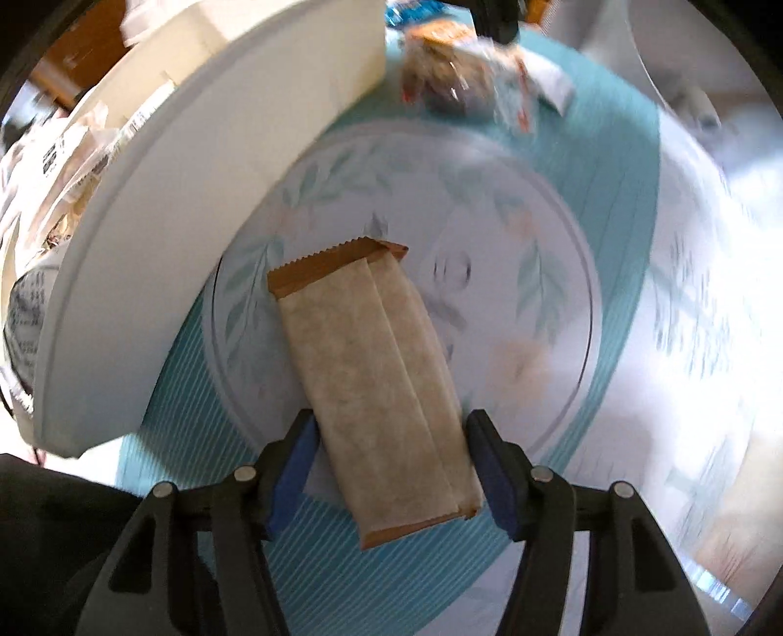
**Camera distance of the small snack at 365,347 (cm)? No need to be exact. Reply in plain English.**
In this image, the depth of the small snack at 365,347 is roughly 12 cm.

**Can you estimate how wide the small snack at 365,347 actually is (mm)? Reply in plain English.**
The physical width of the small snack at 365,347 comes out to 58 mm.

